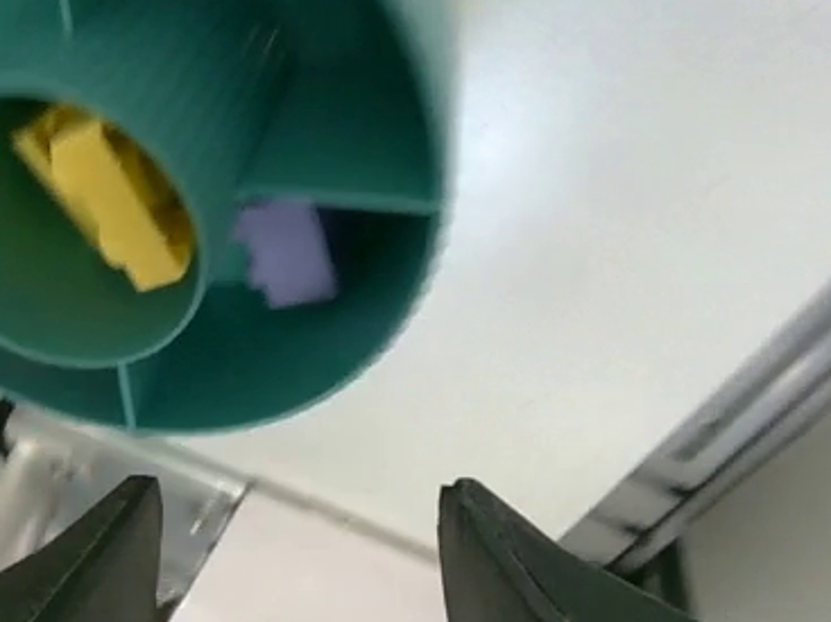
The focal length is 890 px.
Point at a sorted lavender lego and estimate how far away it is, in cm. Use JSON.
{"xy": [288, 249], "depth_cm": 23.1}
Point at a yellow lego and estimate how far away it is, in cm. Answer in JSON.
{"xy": [107, 197], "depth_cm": 15.6}
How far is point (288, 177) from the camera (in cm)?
18.6
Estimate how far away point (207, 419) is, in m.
0.23
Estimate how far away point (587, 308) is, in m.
0.30
